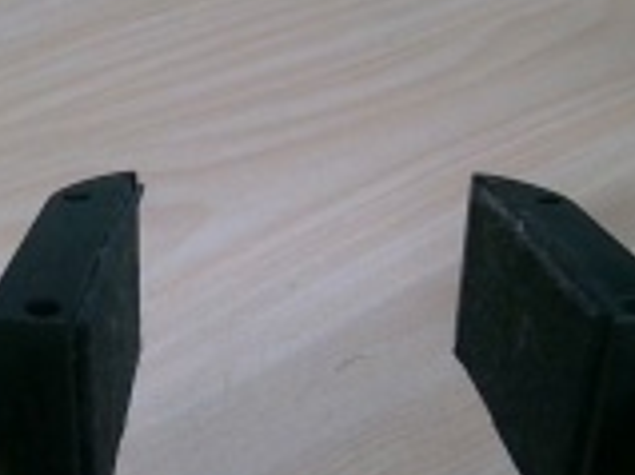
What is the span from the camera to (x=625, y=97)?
31.0 cm

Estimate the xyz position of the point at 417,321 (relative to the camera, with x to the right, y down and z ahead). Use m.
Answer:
(0.026, 0.022, 0.233)

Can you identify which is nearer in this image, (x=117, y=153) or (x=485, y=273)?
(x=485, y=273)

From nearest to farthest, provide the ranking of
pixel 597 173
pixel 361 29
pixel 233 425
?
pixel 233 425
pixel 597 173
pixel 361 29

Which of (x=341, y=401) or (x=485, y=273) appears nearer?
(x=485, y=273)

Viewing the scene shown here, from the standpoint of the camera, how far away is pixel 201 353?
0.21 metres

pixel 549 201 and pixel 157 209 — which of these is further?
pixel 157 209

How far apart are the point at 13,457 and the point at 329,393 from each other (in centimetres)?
13.9

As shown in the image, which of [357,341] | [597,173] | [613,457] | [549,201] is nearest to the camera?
[613,457]

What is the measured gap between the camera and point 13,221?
22.5cm

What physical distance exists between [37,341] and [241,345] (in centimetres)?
14.2

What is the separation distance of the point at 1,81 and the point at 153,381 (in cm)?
11.2

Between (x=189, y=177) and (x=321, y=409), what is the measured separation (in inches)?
3.12

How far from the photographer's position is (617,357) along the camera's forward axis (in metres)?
0.08

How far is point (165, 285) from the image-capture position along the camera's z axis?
8.76 inches

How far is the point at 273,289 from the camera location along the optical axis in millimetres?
229

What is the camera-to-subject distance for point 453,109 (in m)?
0.29

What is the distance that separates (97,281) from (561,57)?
0.872 feet

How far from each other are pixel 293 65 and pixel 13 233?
0.11m

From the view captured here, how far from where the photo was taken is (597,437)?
85mm

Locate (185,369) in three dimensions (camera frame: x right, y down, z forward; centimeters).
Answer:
(-3.2, 3.2, 20.9)

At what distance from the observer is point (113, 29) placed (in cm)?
28.0

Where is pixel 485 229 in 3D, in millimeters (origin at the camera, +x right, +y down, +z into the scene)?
(22, -1, 116)
